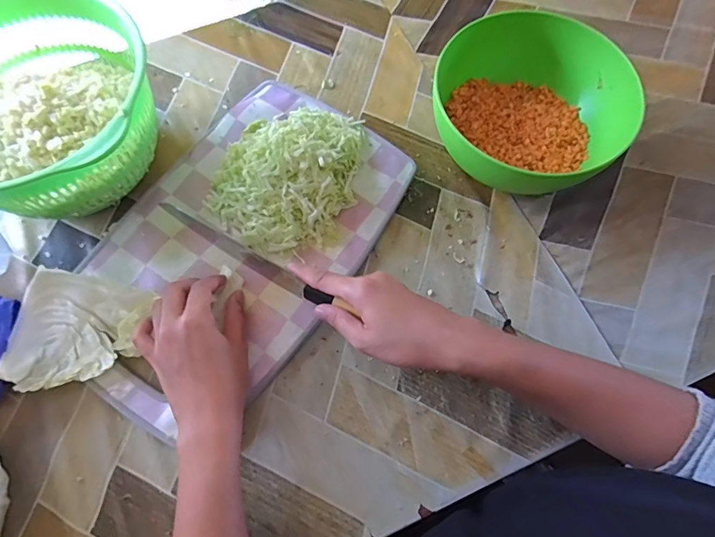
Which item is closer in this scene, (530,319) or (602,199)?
(530,319)

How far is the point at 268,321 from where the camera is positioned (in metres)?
0.403

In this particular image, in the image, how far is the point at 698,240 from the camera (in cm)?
45.1

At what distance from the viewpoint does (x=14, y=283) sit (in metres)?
0.421

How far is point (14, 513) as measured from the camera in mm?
345

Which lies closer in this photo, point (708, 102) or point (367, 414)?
point (367, 414)

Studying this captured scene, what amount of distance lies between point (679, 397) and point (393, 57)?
447mm

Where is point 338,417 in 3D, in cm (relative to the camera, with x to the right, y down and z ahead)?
(-1.6, 13.1, 38.1)

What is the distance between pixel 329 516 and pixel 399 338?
0.163 m

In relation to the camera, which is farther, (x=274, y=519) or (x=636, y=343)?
(x=636, y=343)

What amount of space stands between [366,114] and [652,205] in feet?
1.037

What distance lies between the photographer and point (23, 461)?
0.364 m

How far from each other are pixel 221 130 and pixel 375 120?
0.168 metres

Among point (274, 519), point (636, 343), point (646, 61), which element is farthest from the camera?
point (646, 61)

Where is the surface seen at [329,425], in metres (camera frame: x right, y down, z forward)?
(-0.024, 0.137, 0.379)

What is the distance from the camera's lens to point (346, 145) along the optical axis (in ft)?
1.459

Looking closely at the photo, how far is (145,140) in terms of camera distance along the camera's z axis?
0.414 metres

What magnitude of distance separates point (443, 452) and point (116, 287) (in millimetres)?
320

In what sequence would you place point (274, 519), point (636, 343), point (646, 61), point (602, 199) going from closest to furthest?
point (274, 519), point (636, 343), point (602, 199), point (646, 61)

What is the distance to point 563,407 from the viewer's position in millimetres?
324

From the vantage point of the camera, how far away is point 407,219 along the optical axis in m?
0.455

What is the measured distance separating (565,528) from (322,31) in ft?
1.813

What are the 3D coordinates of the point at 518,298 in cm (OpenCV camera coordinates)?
(15.5, 3.0, 42.8)
